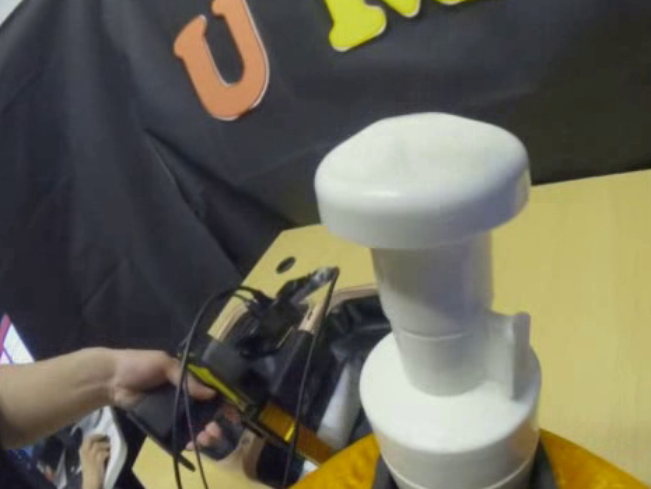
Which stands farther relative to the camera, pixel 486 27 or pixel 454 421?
pixel 486 27

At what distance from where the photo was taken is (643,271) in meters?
0.458

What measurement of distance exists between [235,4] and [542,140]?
2.024 ft

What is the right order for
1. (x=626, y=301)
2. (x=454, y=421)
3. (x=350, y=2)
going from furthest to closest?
(x=350, y=2) > (x=626, y=301) > (x=454, y=421)

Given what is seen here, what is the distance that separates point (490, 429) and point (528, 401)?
11 mm

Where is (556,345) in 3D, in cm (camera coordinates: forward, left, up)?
(45.7, -25.5, -12.8)

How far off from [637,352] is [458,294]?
0.446 metres

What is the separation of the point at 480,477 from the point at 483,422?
0.065 ft

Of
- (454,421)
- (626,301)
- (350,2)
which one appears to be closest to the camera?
(454,421)

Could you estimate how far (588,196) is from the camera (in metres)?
0.629

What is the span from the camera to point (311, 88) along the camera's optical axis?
80.5 centimetres

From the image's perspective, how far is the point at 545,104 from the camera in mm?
634

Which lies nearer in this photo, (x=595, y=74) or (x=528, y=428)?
(x=528, y=428)

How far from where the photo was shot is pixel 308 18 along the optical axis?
0.706 meters

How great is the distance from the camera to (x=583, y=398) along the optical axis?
0.383m

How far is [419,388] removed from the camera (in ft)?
0.295

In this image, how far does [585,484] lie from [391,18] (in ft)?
2.418

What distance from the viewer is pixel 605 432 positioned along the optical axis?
0.336 metres

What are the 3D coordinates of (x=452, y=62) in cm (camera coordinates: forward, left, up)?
(65.8, -18.2, 33.1)

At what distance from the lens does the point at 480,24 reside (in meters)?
0.589

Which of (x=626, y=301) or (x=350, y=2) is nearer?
(x=626, y=301)

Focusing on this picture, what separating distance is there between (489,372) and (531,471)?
49 mm

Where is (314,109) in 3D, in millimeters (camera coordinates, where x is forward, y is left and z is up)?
(835, 32, 284)
